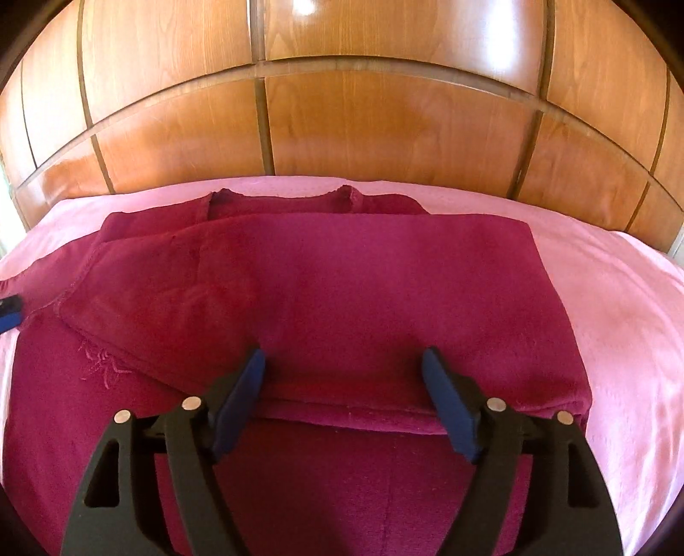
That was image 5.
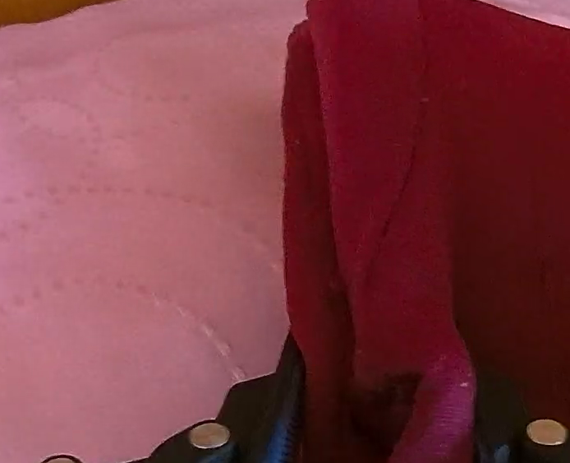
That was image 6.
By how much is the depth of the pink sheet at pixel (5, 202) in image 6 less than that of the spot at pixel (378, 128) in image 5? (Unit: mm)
114 mm
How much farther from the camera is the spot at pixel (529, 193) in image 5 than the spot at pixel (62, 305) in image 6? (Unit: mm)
174 mm
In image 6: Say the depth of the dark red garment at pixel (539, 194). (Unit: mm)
144 mm
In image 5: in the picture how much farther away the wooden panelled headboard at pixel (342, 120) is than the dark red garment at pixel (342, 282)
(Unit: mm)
155 mm
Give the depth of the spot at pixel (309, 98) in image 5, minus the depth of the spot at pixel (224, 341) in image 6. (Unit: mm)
121 mm
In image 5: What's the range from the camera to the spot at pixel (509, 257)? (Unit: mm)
156 mm
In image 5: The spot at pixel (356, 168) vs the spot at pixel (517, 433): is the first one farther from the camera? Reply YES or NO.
YES
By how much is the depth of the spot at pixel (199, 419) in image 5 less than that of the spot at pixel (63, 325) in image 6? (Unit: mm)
95 mm
